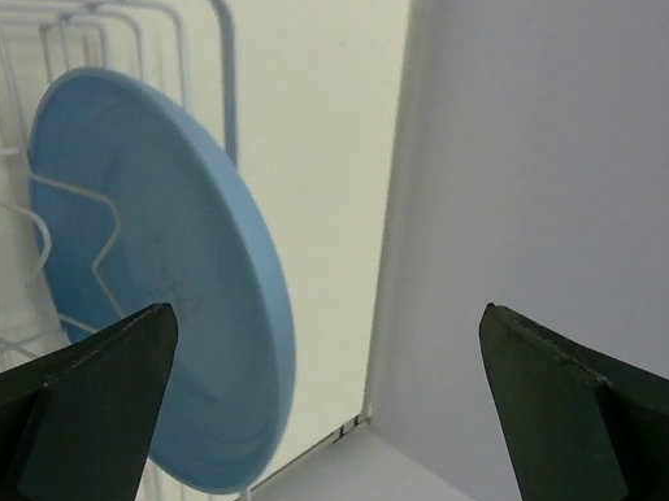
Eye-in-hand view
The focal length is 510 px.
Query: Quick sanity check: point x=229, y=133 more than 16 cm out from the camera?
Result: yes
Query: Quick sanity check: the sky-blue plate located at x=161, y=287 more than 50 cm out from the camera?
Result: no
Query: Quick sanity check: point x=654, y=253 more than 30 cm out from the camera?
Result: yes
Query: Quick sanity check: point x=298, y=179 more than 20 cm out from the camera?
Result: yes
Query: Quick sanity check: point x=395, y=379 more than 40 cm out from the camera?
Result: yes
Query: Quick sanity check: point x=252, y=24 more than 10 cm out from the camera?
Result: yes
